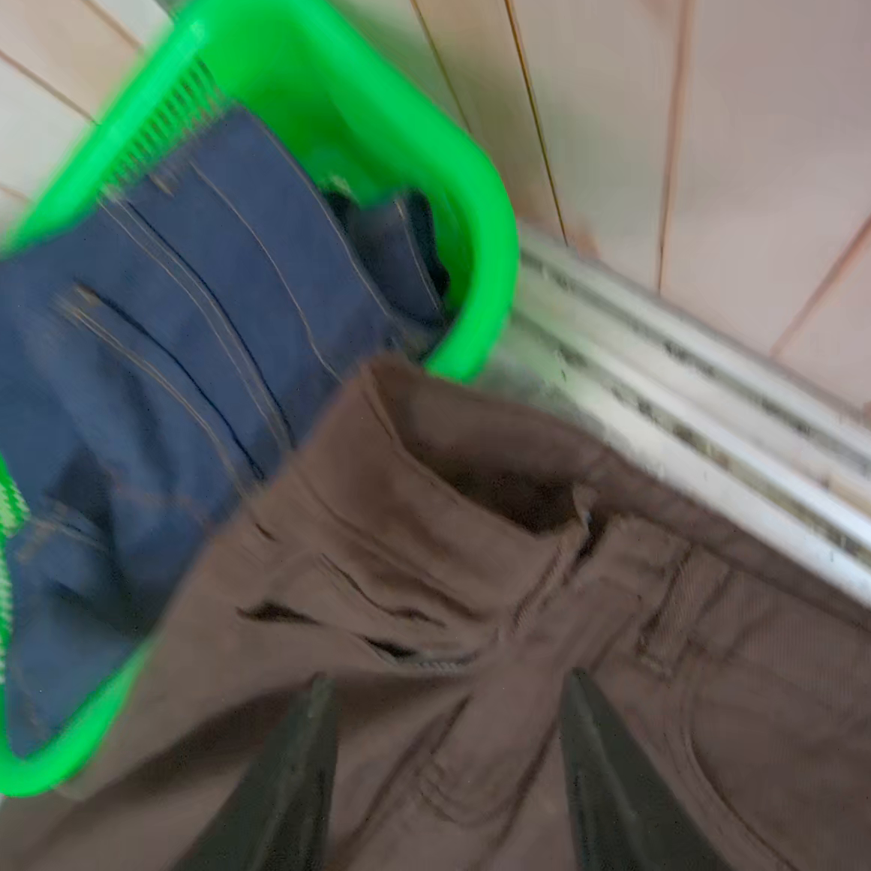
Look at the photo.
### If the goal is to get the trousers seen at (857, 744) farther from the photo's vertical midline, should I tap its right or left side?
left

### From the middle of the image, which direction, left or right, should a sideways sweep go so that it meets the trousers seen at (857, 744) on its way to the border?
right

